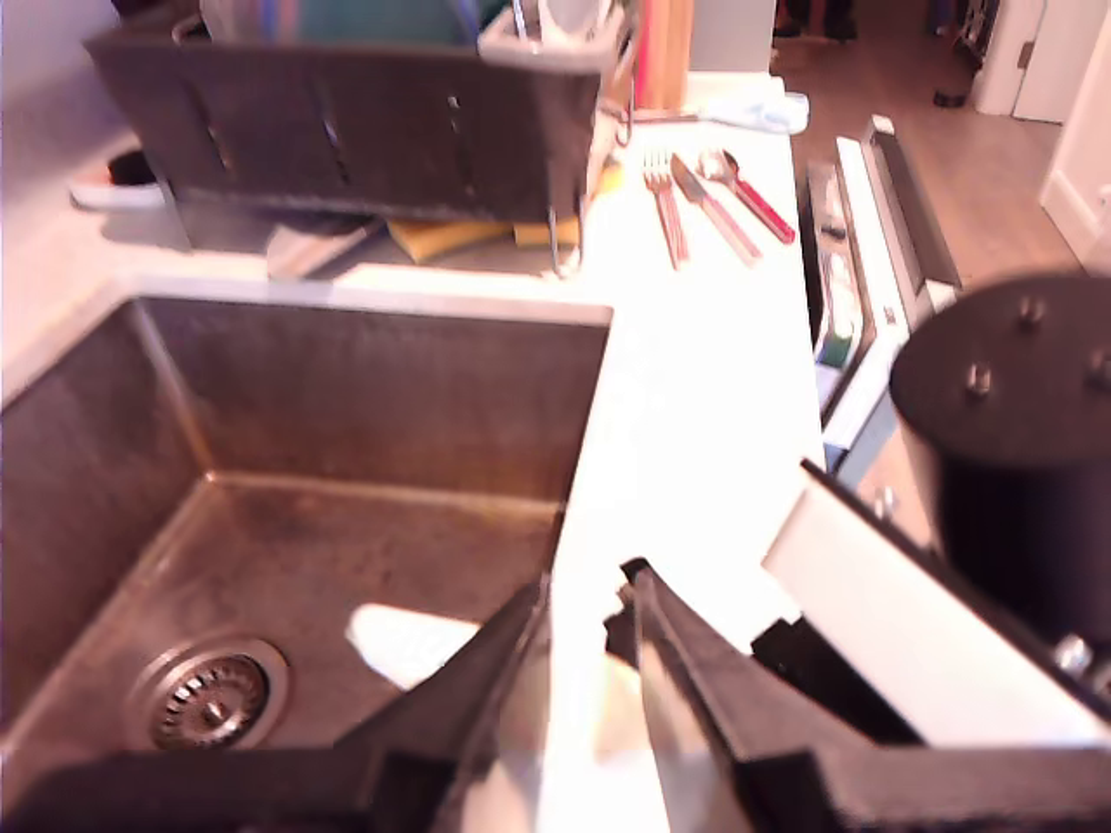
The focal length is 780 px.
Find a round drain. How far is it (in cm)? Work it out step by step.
Pixel: (214, 695)
Endpoints: (130, 697), (286, 691)
Size in pixels = √((286 - 130)² + (697 - 691)²) = 156 px
True size ≈ 10.5 cm
Depth = focal length × true size / size in pixels = 780 × 10.5 / 156 = 52.5 cm
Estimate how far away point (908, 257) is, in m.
0.684
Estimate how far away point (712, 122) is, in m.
0.817
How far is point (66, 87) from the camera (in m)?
0.642
